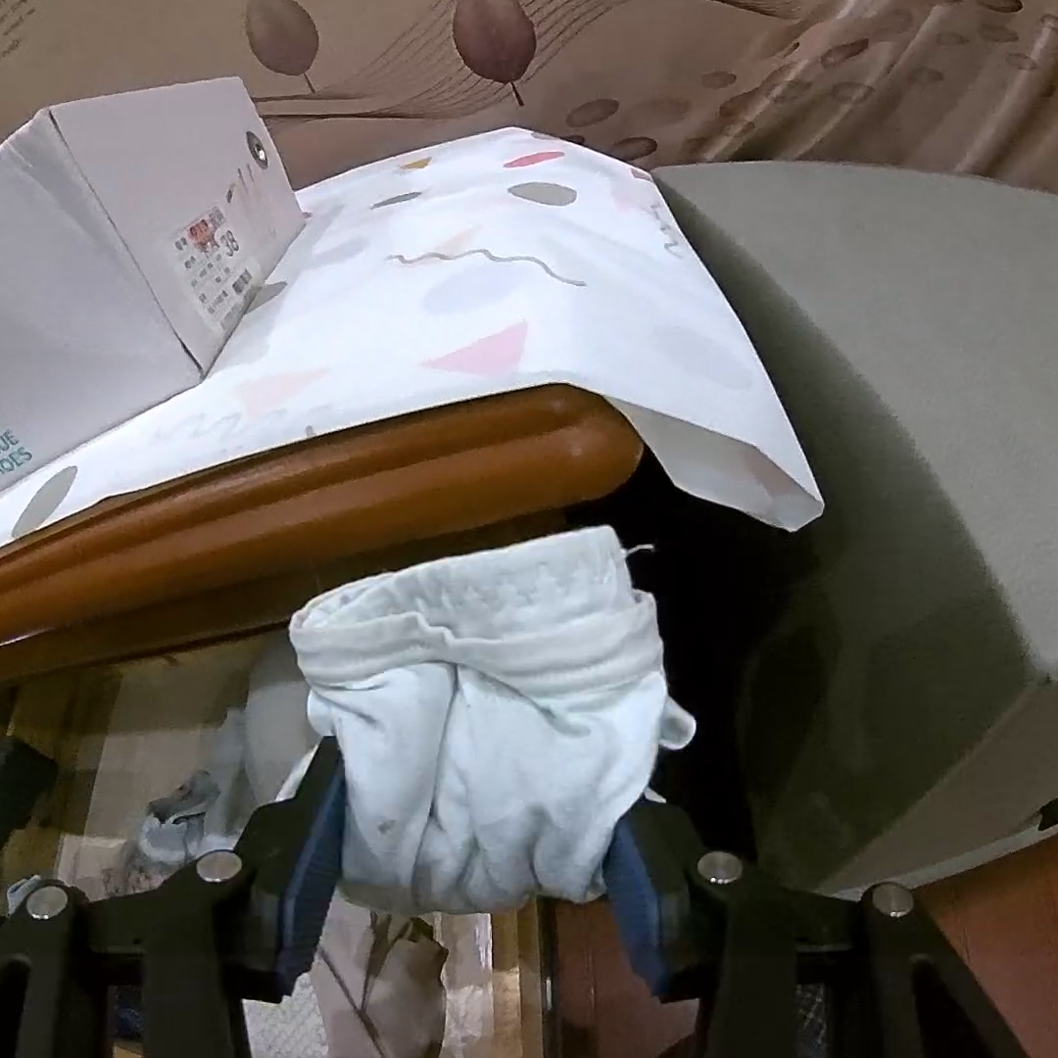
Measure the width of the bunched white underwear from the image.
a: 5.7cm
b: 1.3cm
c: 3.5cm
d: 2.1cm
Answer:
a
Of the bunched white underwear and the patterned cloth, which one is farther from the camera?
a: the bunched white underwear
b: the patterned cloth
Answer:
b
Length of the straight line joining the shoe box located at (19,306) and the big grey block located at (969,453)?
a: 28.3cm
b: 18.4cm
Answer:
a
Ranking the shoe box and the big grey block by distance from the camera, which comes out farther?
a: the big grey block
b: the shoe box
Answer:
b
